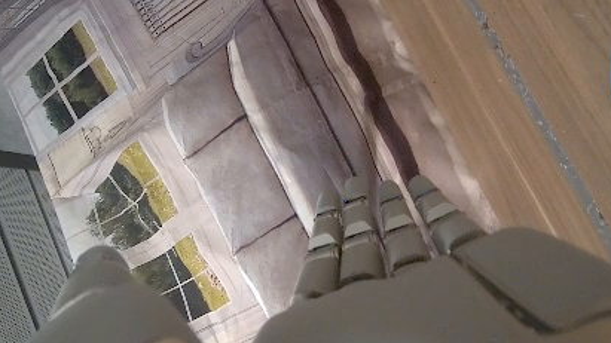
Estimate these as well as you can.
Query: i need the depth for the point at (376,123)
A rough figure will do. Say it as you would aloud.
Result: Twenty-four inches
Query: From this vantage point, how far off is the point at (283,48)? A rough figure will do. Say it as you would aloud.
Result: Twenty-four inches
Query: Tell me if the point at (416,30) is beyond 8 inches from the camera.
Result: Yep
